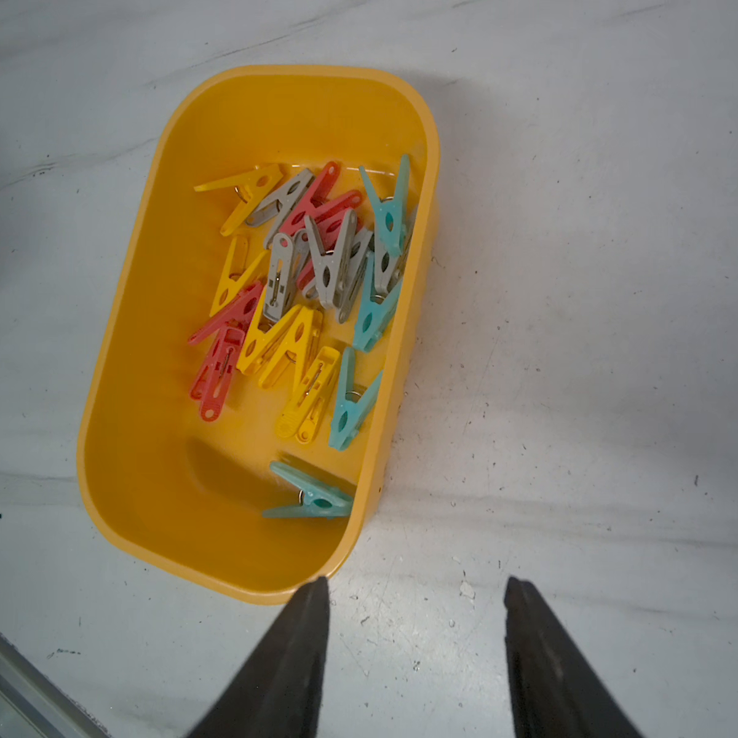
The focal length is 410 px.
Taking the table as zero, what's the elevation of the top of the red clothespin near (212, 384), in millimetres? Approximately 23 mm
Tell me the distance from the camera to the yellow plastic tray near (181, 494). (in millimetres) Approximately 258 mm
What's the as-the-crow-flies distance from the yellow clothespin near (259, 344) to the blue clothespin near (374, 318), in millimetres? Approximately 76 mm
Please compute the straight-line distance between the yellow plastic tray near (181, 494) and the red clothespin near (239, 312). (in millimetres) Approximately 112 mm
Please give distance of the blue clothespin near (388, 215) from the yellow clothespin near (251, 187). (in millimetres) Approximately 100 mm
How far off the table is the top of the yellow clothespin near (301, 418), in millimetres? Approximately 30 mm
